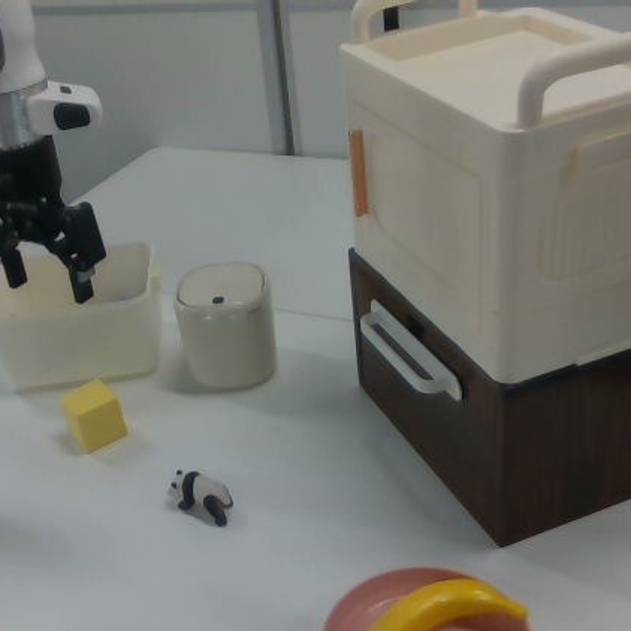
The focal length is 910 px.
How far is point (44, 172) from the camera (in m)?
0.85
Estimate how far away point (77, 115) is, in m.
0.83
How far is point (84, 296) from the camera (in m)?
0.91
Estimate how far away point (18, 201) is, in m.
0.85
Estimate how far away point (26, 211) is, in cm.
88.0
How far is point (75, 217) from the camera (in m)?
0.85
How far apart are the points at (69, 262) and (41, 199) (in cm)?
6.5
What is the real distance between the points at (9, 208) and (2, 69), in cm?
15.1
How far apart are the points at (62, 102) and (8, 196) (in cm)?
10.2
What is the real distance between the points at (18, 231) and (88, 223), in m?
0.08
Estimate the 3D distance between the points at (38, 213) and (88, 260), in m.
0.07
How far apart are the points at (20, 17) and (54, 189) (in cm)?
15.7
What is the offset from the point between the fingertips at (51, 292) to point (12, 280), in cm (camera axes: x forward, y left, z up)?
1.0, 4.3, 1.3
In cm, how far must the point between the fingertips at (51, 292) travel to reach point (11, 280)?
4.7
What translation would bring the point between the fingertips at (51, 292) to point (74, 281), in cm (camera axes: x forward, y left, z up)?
-4.5, -3.2, 0.7
